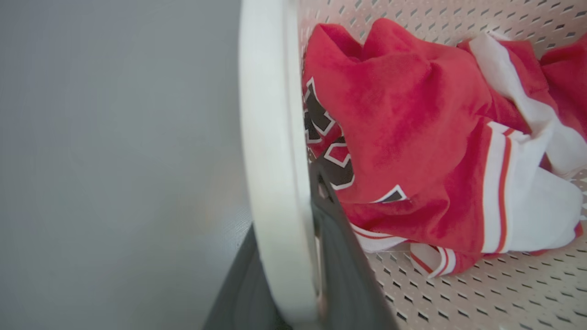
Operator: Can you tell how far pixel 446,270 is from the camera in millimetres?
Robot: Roughly 144 millimetres
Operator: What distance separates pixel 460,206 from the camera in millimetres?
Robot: Roughly 130 millimetres
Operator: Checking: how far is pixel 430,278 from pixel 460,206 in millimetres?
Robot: Roughly 57 millimetres
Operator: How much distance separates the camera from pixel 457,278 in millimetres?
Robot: Roughly 149 millimetres
